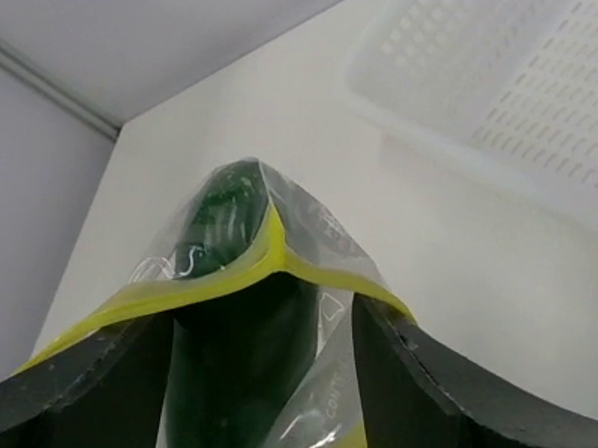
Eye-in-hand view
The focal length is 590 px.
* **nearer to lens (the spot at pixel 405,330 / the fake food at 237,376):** the spot at pixel 405,330
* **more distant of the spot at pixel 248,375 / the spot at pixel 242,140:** the spot at pixel 242,140
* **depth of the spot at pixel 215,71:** 852 millimetres
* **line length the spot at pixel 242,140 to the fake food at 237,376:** 537 millimetres
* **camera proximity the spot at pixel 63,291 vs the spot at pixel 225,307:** the spot at pixel 225,307
